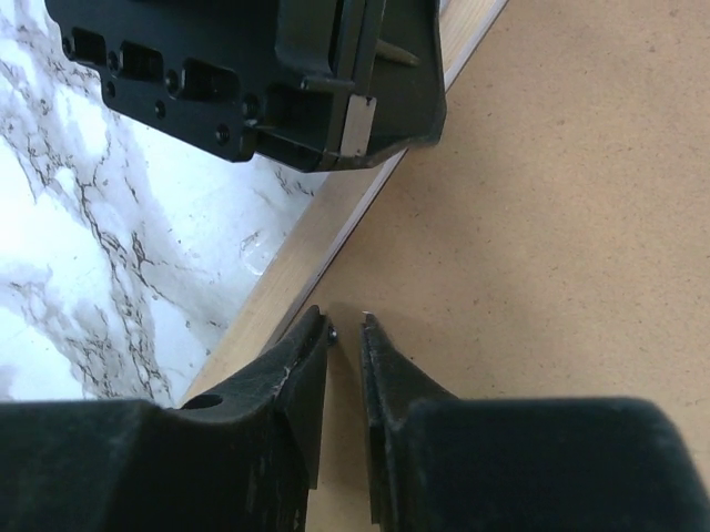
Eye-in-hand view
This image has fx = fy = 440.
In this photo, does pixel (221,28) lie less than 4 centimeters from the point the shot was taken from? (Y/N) N
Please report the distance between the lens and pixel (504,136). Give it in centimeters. ~14.8 centimeters
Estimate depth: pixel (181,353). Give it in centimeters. ~17.9 centimeters
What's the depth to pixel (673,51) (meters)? ~0.138 meters
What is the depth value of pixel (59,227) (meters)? ~0.198 meters
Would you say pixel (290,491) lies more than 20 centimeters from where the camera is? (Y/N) N
